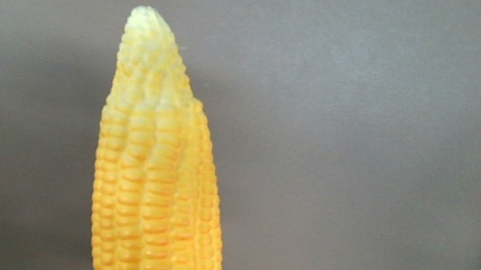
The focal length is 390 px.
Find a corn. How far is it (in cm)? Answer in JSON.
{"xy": [155, 199], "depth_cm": 11.6}
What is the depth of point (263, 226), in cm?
31.8
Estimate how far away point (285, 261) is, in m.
0.32
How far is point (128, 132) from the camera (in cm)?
11.7
